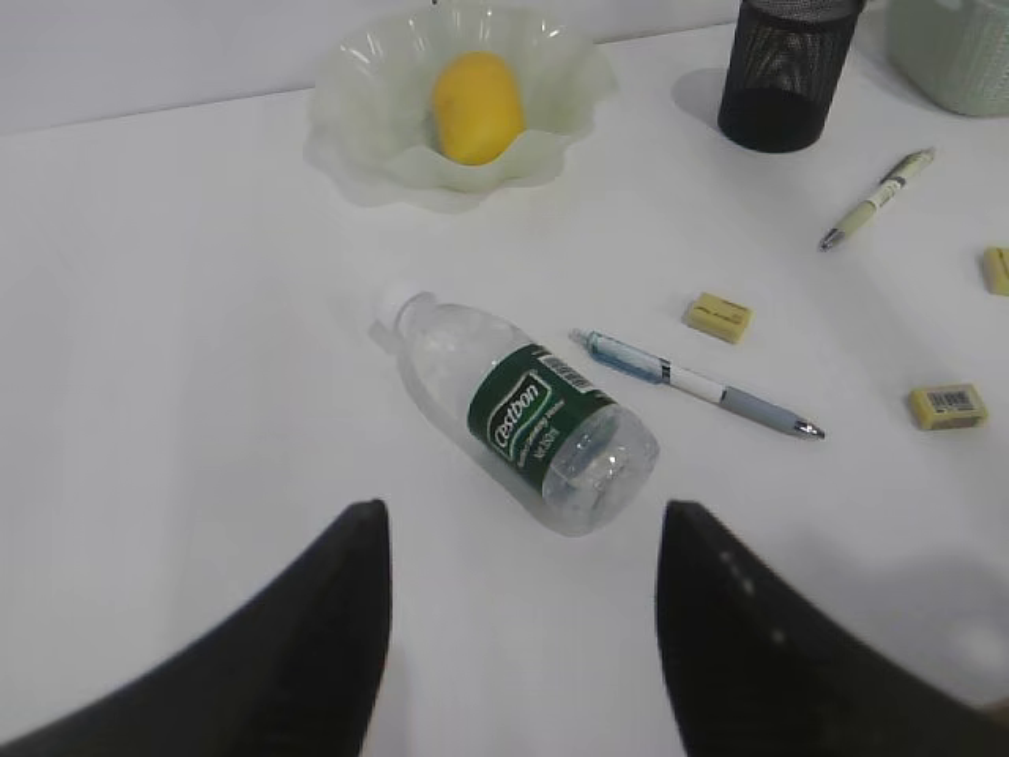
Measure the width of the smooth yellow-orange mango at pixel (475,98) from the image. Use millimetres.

~61 mm

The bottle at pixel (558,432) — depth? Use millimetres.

~355 mm

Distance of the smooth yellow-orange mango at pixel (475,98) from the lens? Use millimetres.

~537 mm

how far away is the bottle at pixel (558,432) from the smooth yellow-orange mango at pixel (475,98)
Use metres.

~0.283 m

